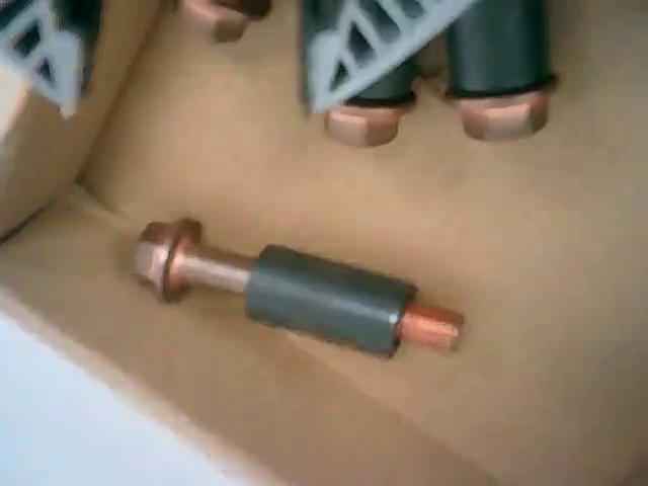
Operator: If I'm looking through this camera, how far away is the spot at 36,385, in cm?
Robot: Roughly 17.3 cm
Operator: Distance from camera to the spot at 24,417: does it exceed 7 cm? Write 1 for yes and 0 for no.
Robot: 1
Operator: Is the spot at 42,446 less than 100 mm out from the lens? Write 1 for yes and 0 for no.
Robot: 0
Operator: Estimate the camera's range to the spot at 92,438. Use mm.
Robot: Roughly 169 mm
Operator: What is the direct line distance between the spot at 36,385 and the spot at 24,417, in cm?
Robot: Roughly 1.2 cm
